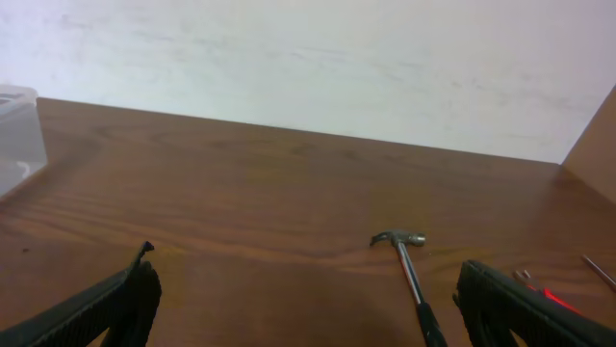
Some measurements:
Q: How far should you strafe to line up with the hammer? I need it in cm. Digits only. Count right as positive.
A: 11.2
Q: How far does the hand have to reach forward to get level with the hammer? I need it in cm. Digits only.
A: 23.3
